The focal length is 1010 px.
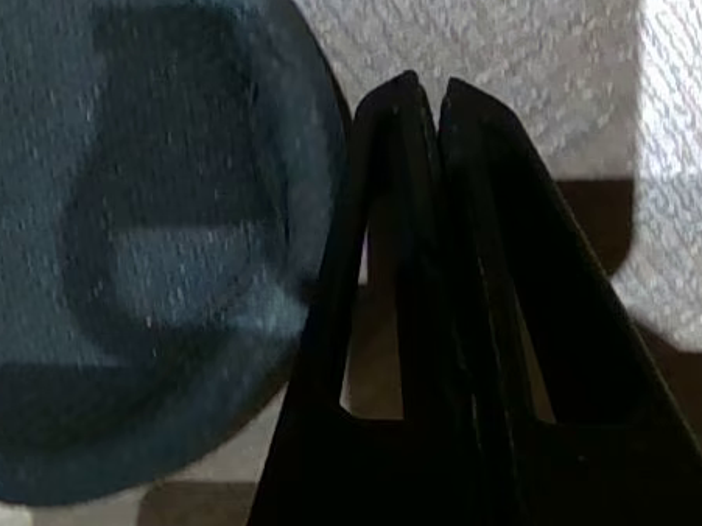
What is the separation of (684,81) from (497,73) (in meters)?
0.021

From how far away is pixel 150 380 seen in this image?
128 mm

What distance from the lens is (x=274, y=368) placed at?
0.415 ft

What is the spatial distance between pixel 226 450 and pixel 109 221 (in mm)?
32

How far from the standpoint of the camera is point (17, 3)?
11.8 centimetres

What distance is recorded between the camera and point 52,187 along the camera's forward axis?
123 millimetres

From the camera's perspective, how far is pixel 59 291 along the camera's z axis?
0.416 feet

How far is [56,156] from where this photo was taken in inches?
4.83

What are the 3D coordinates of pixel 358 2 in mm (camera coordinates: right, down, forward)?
(1, -31, 115)

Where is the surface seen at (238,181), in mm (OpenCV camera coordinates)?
(-14, -10, 122)

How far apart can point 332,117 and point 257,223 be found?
1.6 centimetres

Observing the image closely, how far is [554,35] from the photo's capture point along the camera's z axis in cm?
11.3

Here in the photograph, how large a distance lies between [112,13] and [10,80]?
0.60 inches

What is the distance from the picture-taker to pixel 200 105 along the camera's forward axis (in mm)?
121

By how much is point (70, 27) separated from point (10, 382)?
0.150 feet

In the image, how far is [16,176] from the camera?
0.405ft

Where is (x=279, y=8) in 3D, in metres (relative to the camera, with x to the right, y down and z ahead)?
(-0.009, -0.030, 0.116)
